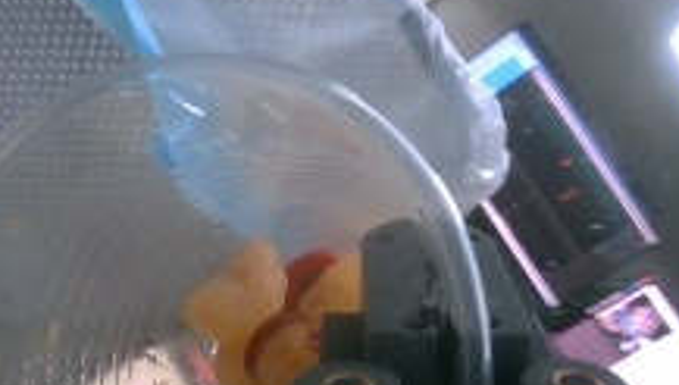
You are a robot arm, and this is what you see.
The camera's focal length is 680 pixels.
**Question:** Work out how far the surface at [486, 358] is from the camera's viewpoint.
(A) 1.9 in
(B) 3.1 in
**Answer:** B

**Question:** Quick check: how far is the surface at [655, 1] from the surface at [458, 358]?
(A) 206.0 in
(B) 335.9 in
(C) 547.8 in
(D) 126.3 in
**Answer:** D

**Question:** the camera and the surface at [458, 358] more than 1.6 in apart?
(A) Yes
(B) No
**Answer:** A

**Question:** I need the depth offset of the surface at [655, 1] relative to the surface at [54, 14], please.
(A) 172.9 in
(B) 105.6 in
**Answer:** B

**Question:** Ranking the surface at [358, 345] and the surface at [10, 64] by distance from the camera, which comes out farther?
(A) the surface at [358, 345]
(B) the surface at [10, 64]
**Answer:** B

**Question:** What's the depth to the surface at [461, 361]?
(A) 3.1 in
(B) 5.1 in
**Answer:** A

